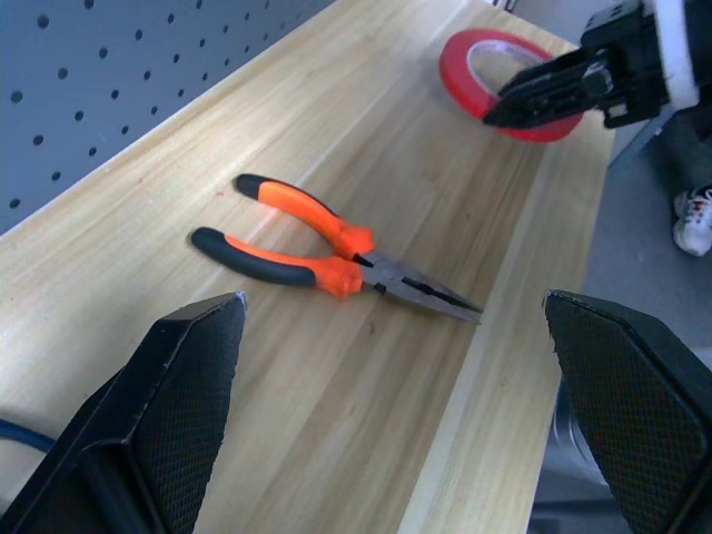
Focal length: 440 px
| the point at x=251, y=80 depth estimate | 12.9 in |
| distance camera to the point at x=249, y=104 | 12.3 in |
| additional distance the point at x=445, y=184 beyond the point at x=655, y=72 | 3.1 in |
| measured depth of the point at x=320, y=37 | 15.0 in |
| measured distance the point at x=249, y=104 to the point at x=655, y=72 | 9.9 in |
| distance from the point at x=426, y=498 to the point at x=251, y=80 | 11.7 in |
